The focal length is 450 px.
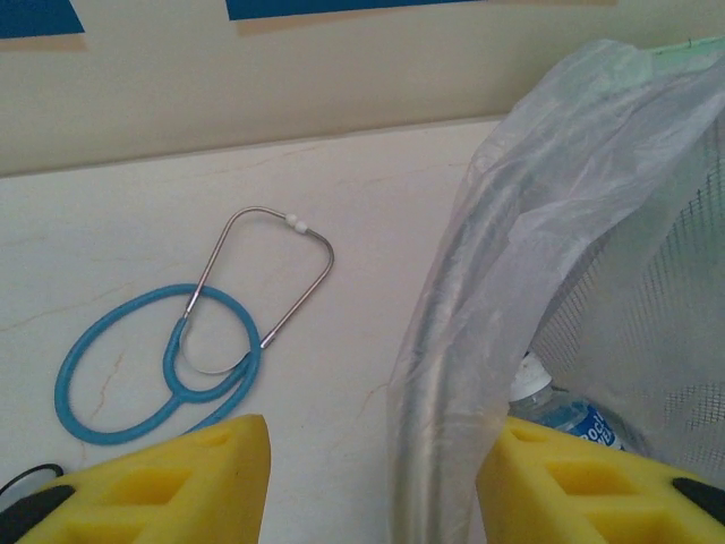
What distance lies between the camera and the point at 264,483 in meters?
0.09

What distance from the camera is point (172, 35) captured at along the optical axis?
0.40m

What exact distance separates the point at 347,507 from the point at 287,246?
0.23 meters

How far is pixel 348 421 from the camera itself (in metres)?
0.35

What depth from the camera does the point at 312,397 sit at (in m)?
0.36

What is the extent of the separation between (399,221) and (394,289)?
7.9cm

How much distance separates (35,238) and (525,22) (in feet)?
1.78

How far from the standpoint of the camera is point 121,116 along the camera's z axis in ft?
1.49

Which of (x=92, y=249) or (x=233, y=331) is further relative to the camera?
(x=92, y=249)

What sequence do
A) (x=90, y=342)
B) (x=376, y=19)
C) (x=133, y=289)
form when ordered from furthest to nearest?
(x=376, y=19) > (x=133, y=289) > (x=90, y=342)

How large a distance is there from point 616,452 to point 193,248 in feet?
1.34

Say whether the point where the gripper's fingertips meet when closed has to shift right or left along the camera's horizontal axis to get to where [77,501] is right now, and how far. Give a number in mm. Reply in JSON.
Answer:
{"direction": "left", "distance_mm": 41}

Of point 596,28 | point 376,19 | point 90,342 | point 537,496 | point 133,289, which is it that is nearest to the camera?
point 537,496

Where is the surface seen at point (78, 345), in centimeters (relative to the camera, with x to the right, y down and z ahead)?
(-23.4, 6.1, 36.3)

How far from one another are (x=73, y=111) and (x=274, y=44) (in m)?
0.21

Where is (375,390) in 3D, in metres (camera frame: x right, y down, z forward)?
(0.010, 0.097, 0.363)

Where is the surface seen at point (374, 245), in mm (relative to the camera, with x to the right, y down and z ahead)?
(11, -25, 436)

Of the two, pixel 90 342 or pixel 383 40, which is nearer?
pixel 90 342

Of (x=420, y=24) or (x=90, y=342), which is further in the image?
(x=420, y=24)

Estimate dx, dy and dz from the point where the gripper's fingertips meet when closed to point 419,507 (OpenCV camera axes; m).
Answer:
(0.008, 0.006, -0.017)

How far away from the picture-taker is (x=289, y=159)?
489 mm

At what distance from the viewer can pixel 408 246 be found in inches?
17.23

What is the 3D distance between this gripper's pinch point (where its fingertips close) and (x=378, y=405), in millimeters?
273

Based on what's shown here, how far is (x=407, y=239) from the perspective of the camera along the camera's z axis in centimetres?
44.3

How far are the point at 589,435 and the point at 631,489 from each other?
0.23 meters

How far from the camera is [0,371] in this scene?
354 mm

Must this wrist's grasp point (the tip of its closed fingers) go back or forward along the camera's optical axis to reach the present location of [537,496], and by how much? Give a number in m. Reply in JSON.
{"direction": "back", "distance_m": 0.032}
